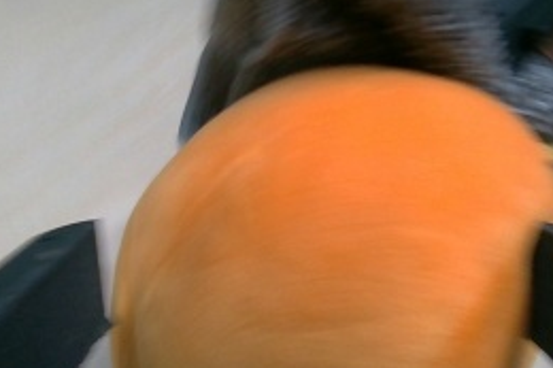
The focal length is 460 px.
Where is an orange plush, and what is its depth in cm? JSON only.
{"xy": [343, 213], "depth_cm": 7.7}
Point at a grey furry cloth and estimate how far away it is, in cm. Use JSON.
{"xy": [317, 11], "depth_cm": 10.9}
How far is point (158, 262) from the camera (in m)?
0.086
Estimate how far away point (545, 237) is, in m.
0.083
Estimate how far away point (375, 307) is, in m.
0.073
